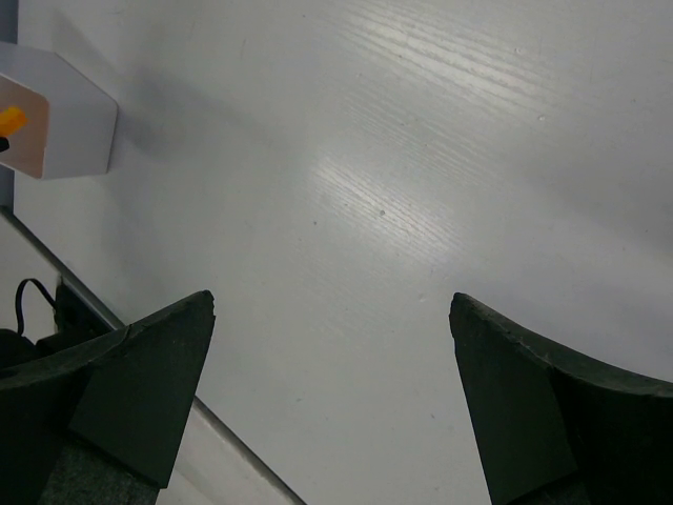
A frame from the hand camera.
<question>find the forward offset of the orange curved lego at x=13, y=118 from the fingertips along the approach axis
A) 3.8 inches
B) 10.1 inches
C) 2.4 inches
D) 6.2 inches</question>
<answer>B</answer>
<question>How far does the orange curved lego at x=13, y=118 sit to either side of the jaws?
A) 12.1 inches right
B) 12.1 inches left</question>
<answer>B</answer>
